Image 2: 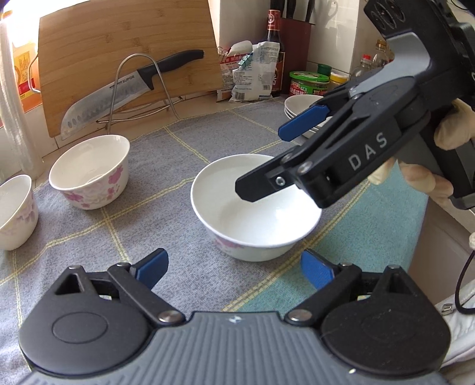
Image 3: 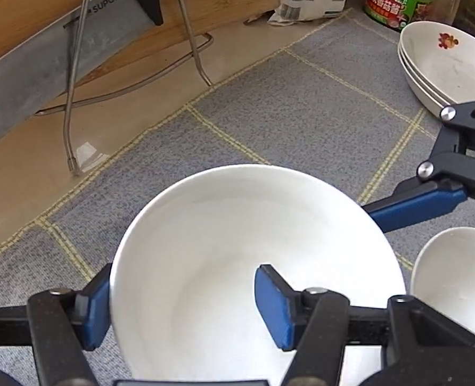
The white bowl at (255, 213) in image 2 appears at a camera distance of 22.1 centimetres.
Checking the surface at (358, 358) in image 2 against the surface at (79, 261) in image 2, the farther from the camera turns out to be the surface at (79, 261) in image 2.
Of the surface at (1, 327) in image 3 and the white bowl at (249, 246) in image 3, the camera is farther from the white bowl at (249, 246) in image 3.
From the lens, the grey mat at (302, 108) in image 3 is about 35.3 centimetres away.
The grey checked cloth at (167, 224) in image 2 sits 22.4 centimetres from the camera.
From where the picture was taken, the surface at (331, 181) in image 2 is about 8.3 centimetres away.
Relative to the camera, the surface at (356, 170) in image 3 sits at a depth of 31.4 centimetres.
